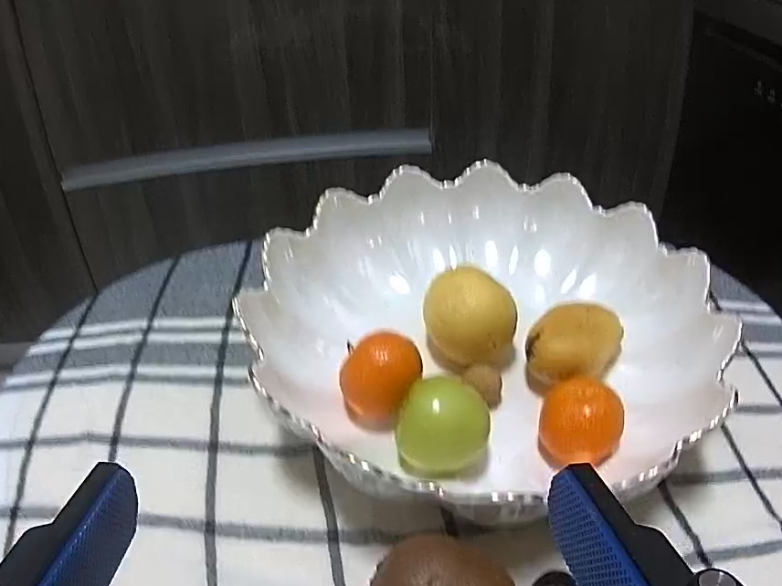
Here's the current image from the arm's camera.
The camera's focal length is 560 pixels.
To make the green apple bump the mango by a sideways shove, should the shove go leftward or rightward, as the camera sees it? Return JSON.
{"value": "rightward"}
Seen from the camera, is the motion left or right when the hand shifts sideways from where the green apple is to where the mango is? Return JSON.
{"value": "right"}
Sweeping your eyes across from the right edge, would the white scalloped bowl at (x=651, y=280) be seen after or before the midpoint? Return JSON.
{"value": "before"}
